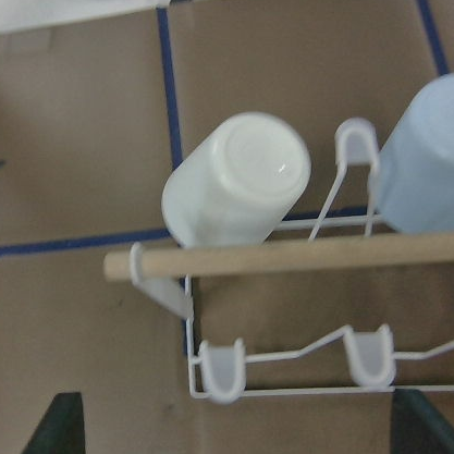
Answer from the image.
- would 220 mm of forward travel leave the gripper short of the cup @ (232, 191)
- No
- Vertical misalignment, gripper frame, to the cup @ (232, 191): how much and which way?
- 61 mm up
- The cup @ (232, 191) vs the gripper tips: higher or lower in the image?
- Higher
